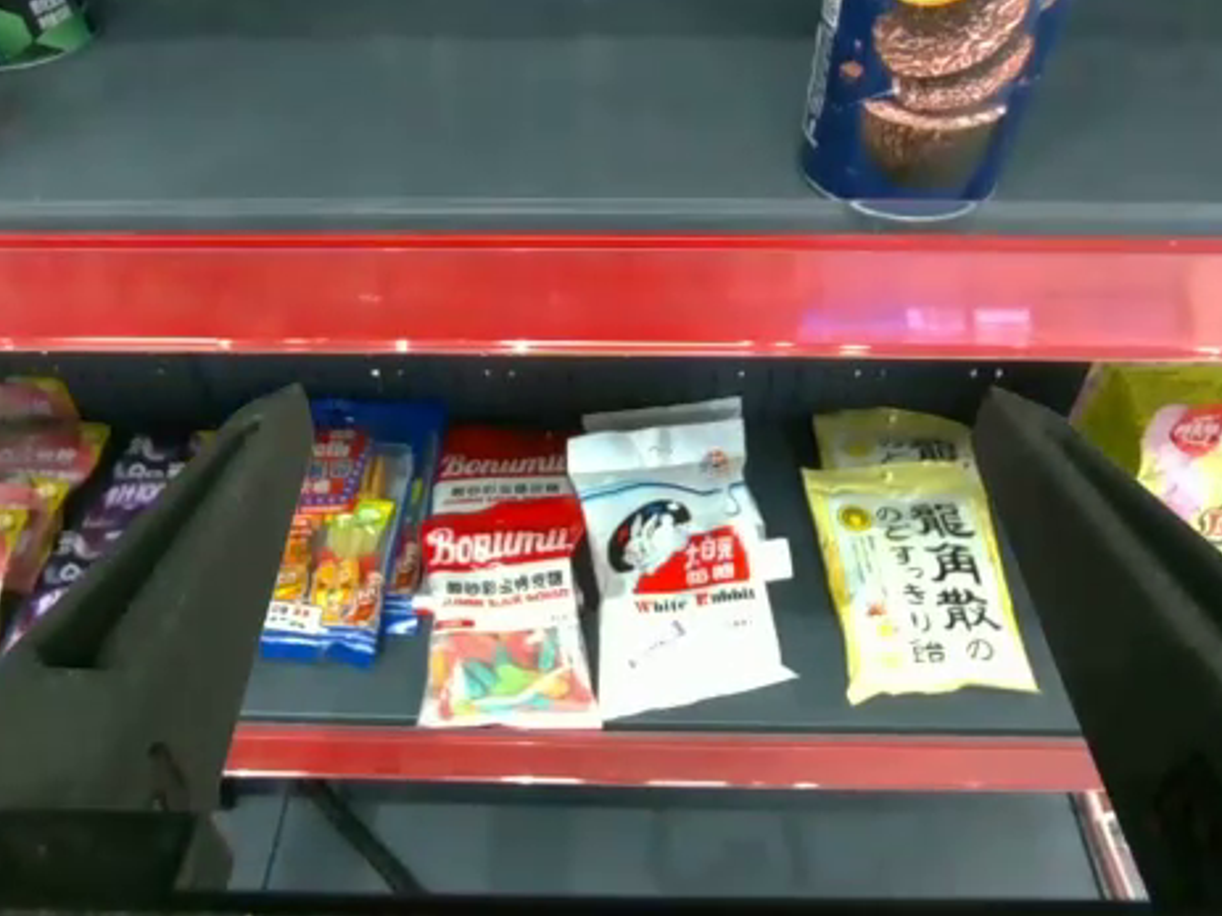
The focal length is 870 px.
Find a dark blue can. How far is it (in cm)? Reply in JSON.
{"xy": [932, 77], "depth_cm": 24.2}
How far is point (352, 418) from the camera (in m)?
0.742
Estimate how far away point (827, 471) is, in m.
0.708
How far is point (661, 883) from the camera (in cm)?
89.7
